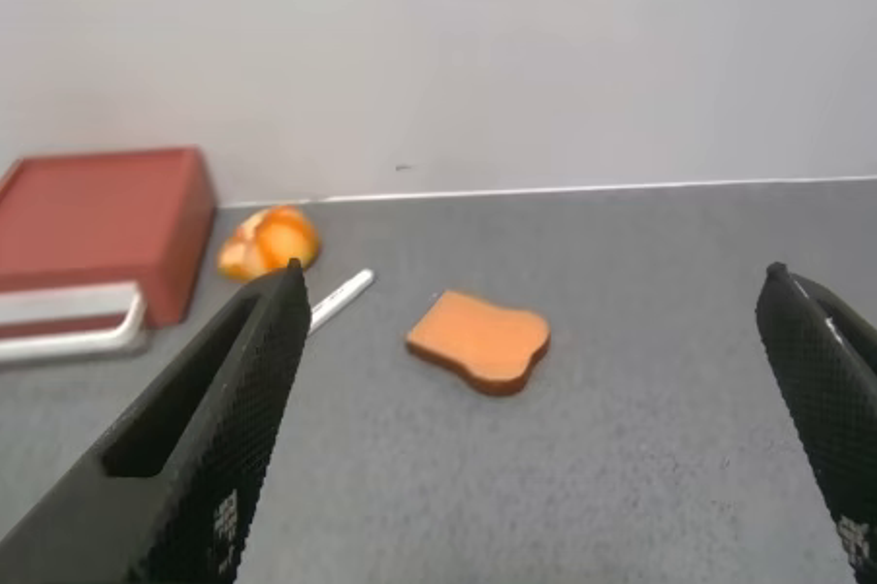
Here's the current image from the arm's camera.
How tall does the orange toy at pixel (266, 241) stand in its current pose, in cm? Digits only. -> 4.8
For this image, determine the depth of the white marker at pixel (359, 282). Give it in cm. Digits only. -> 63.6
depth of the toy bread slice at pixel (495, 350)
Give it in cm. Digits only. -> 55.8
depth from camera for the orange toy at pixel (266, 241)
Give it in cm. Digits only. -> 64.1
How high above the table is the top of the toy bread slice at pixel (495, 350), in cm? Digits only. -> 2.2
